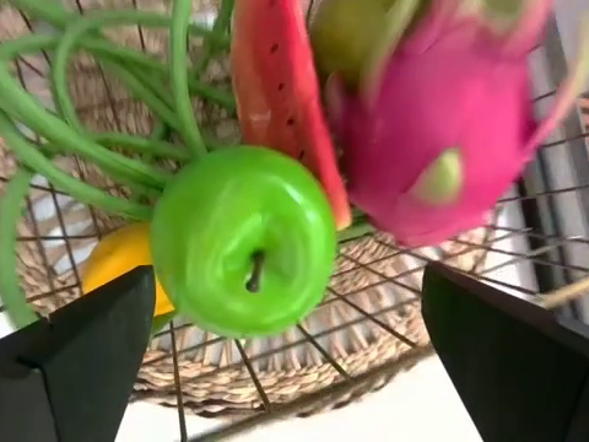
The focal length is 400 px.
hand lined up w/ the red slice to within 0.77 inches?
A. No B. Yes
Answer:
A.
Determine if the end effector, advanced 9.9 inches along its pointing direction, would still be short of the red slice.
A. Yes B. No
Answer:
B.
